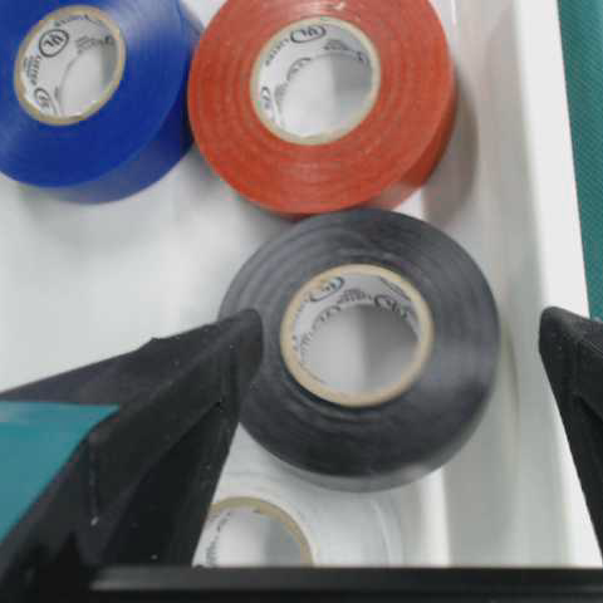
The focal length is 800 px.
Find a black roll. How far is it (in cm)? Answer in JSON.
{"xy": [382, 440], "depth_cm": 18.7}
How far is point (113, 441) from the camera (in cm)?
10.0
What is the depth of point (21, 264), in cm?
25.2
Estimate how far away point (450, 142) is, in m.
0.227
